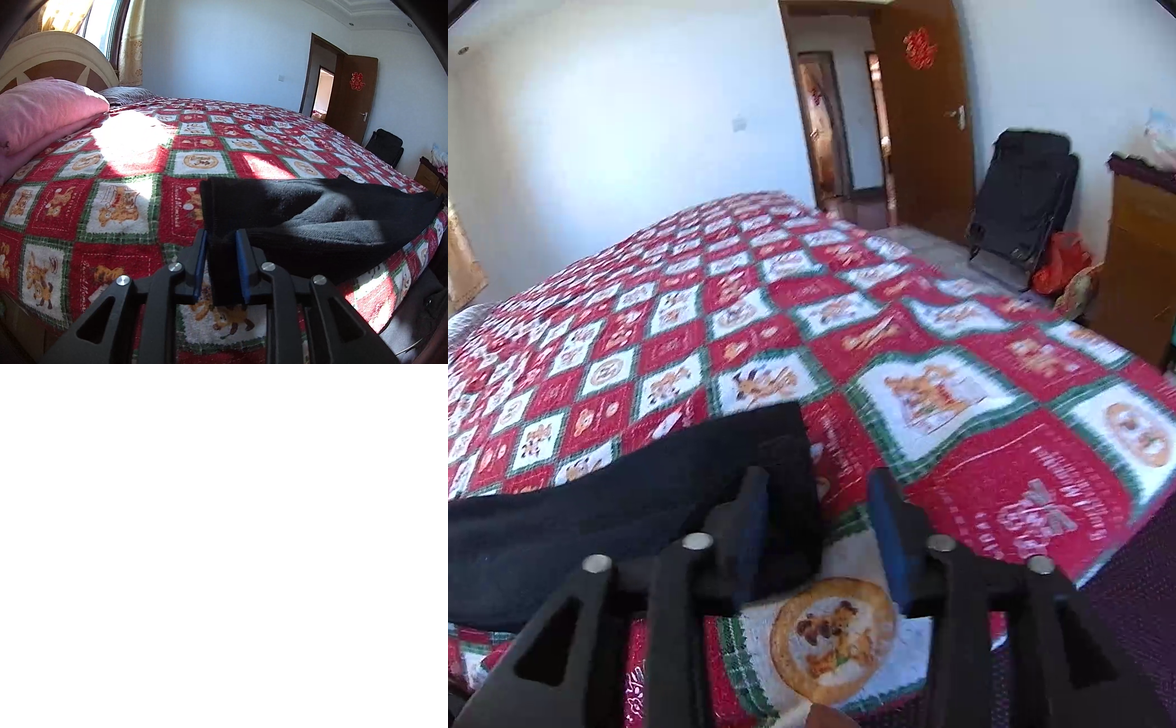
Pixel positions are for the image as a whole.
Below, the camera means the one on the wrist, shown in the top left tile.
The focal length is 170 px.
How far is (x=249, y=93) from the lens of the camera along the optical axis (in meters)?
2.140

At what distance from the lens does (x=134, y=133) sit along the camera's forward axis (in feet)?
1.139

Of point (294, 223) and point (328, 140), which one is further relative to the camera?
point (328, 140)

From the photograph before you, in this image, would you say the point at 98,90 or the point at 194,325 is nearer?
the point at 194,325

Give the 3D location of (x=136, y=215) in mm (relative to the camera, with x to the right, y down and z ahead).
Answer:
(-83, 24, 157)

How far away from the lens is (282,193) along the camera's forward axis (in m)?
0.180

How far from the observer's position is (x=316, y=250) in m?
0.120

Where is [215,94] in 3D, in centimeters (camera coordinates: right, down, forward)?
(-4.5, -132.3, 209.4)

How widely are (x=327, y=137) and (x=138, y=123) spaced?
0.762 m

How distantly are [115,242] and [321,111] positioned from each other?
5.357 m

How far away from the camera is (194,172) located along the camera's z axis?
0.742 ft

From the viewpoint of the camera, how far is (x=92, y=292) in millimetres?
96

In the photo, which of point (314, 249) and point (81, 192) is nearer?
point (314, 249)

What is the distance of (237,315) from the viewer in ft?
0.357

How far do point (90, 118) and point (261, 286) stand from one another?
2.210 feet

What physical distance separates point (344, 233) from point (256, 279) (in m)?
0.118

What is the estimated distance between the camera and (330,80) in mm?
3317
